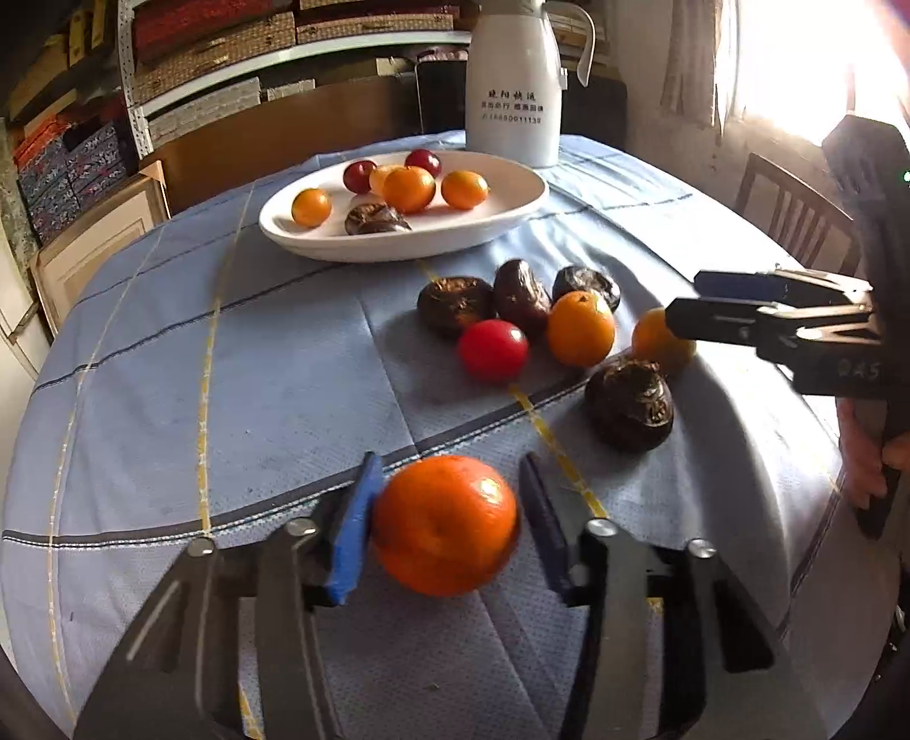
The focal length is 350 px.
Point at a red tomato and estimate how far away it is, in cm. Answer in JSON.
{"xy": [494, 345], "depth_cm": 14.9}
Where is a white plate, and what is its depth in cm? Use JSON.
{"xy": [516, 188], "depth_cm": 29.7}
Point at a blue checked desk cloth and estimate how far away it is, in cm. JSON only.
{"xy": [327, 368], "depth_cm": 17.4}
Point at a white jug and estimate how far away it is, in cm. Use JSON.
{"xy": [532, 81], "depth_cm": 31.9}
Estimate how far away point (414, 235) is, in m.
0.192
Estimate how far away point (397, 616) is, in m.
0.098
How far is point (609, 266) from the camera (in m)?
0.233
